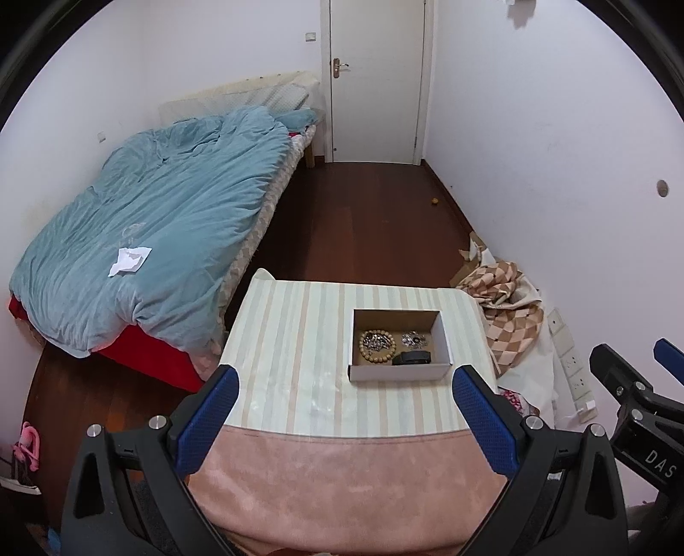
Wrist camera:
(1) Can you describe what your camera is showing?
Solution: It shows a bedroom with white walls, a dark wooden floor, a bed, a closed white door, and a cloth-covered table with an open box of jewellery-like items on it.
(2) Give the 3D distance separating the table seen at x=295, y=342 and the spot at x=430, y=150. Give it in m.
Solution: The spot at x=430, y=150 lies at a distance from the table seen at x=295, y=342 of about 2.24 m.
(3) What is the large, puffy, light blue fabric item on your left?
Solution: A duvet or comforter
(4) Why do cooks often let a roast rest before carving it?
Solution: Resting helps the meat hold on to more of its juices when it is cut.
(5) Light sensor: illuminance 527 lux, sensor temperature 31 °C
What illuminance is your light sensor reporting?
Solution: 527 lux
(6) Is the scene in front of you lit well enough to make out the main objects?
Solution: Yes, the room is lit well enough to see the main objects clearly.
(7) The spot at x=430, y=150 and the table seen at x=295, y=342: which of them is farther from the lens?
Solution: Of the spot at x=430, y=150 and the table seen at x=295, y=342, the more distant from the viewpoint is the spot at x=430, y=150.
